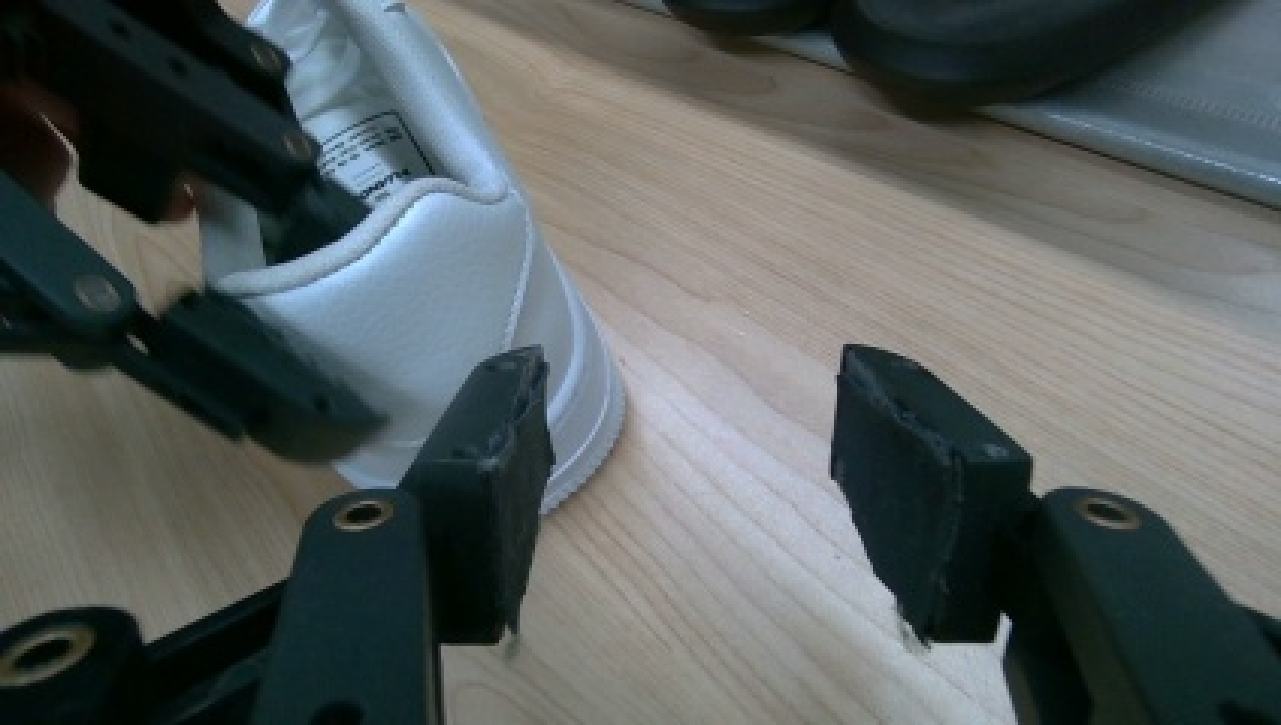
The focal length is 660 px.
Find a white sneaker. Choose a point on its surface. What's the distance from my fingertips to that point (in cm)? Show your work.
Where the fingertips would meet: pixel (690, 400), depth ≈ 11.2 cm
White sneaker: pixel (439, 291), depth ≈ 12.5 cm
Ahead = object depth - fingertip depth = 12.5 - 11.2 = 1.3 cm
Right of the fingertips ≈ -4.7 cm
Down from the fingertips ≈ -2.0 cm
Distance = sqrt(ahead^2 + right^2 + down^2) = sqrt(1.3^2 + (-4.7)^2 + (-2.0)^2) = 5.3 cm
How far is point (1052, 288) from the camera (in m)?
0.184
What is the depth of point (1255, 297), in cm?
16.9
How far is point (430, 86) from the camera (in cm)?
15.0
